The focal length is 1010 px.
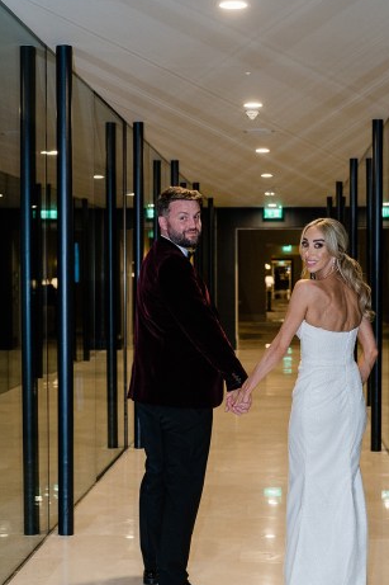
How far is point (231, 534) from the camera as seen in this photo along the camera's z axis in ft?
19.5

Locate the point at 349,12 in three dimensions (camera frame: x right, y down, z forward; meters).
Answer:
(0.86, -1.55, 5.60)

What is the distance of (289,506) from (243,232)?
101ft

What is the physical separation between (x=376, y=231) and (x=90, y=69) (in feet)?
10.8

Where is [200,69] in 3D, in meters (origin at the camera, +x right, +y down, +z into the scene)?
(0.05, -1.60, 7.23)

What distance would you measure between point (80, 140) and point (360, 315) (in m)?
3.44

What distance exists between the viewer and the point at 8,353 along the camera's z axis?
553 cm

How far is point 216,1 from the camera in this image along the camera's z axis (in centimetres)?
546

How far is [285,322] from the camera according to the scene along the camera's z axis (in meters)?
4.37

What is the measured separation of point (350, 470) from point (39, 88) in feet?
10.2

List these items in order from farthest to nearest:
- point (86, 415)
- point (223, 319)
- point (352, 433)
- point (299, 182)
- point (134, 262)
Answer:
point (223, 319) > point (299, 182) > point (134, 262) > point (86, 415) > point (352, 433)

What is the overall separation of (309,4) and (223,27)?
0.69m

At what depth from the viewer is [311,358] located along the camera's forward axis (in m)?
4.41

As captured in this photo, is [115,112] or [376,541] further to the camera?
[115,112]

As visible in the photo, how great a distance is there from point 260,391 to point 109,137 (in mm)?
5892

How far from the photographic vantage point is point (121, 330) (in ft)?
29.9

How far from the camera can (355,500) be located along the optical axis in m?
4.40

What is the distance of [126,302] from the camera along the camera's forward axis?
9.35 metres

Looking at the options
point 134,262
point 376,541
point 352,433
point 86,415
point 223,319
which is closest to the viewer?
point 352,433

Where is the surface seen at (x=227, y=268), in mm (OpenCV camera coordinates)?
(755, -551, 23094)

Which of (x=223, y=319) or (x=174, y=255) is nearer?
(x=174, y=255)

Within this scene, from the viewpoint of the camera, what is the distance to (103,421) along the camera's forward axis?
826 cm

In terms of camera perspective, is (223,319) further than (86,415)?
Yes
